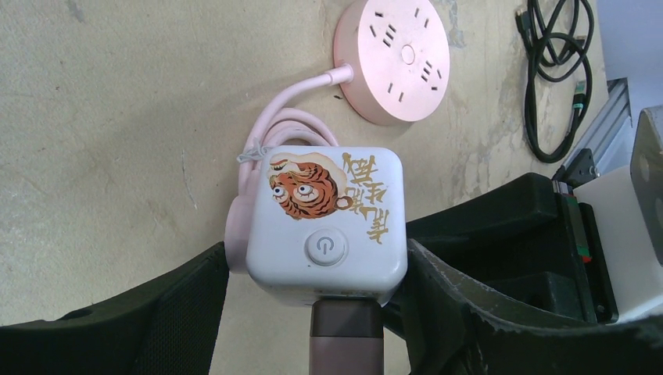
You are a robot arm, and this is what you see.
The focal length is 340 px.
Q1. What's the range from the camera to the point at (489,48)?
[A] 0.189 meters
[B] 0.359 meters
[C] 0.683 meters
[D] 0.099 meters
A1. [B]

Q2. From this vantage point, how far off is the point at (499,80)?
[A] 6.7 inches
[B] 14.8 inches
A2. [B]

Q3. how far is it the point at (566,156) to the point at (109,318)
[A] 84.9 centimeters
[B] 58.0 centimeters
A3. [B]

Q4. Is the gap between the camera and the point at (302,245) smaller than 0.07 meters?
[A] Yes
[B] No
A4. [B]

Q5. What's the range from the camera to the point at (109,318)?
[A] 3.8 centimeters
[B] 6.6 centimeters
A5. [B]

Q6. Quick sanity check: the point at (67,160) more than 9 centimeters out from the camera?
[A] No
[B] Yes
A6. [B]

